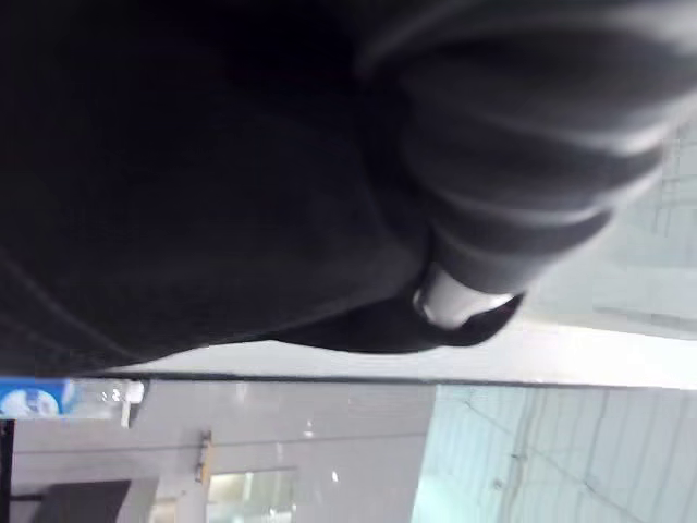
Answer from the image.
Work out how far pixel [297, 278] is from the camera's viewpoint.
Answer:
In this image, the depth of pixel [297, 278] is roughly 7.0 cm.
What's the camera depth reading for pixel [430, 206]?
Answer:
In camera coordinates, pixel [430, 206] has a depth of 6.4 cm.
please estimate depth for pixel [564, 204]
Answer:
Pixel [564, 204] appears at a camera distance of 5.4 cm.
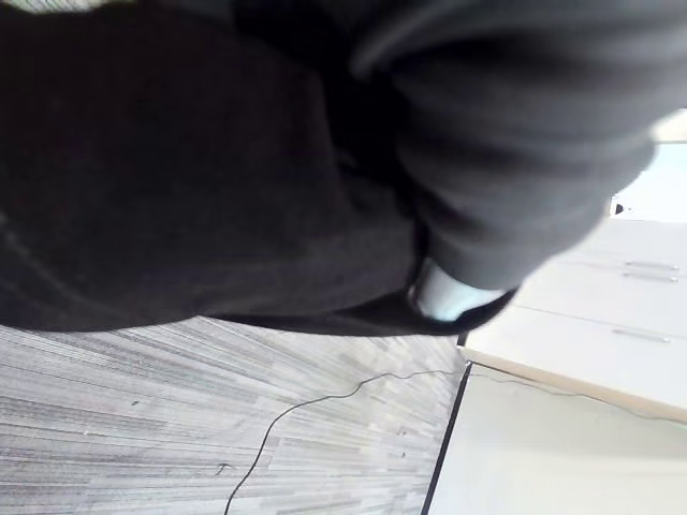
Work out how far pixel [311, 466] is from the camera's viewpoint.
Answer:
In this image, the depth of pixel [311, 466] is roughly 127.4 cm.
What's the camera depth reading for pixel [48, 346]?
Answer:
In camera coordinates, pixel [48, 346] has a depth of 53.0 cm.
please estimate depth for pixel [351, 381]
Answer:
Pixel [351, 381] appears at a camera distance of 144.7 cm.
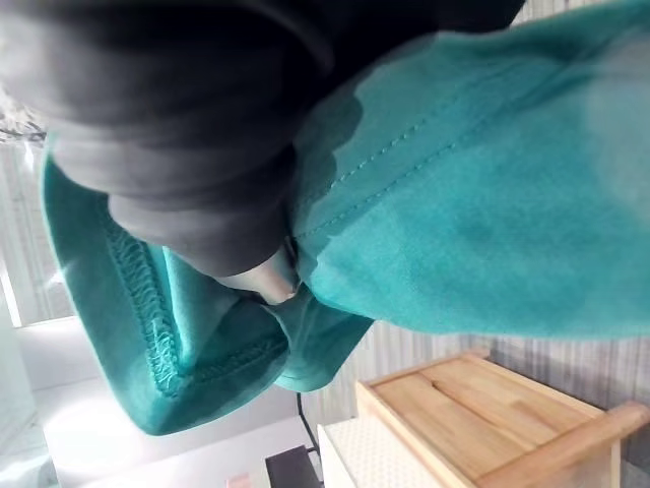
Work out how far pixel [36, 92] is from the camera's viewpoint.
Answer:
In this image, the depth of pixel [36, 92] is roughly 4.4 cm.
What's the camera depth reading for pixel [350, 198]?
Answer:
In camera coordinates, pixel [350, 198] has a depth of 7.1 cm.
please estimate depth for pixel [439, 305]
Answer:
Pixel [439, 305] appears at a camera distance of 7.5 cm.
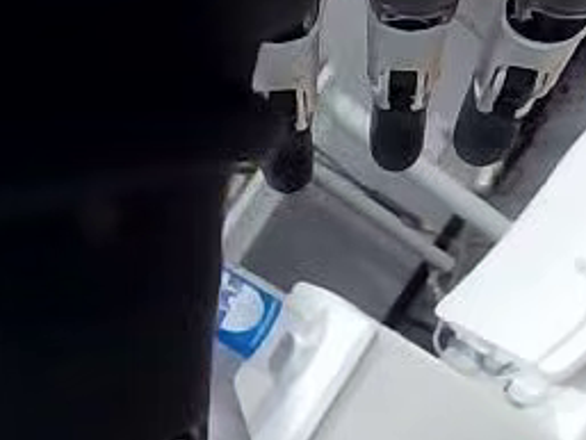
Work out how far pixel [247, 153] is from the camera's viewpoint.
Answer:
In this image, the depth of pixel [247, 153] is roughly 6.1 cm.
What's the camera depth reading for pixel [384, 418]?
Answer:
In camera coordinates, pixel [384, 418] has a depth of 58.5 cm.
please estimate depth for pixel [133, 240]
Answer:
Pixel [133, 240] appears at a camera distance of 5.3 cm.
